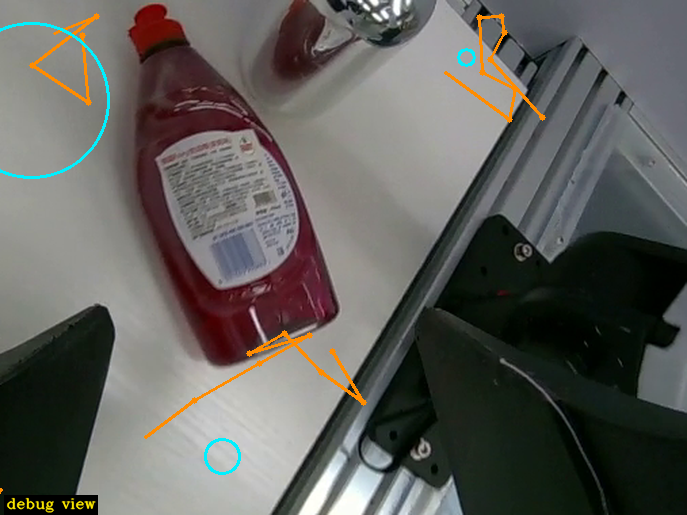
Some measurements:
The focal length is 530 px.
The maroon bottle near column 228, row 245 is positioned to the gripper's left.
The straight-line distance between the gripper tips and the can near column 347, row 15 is eighteen centimetres.
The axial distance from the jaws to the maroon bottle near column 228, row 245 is ten centimetres.
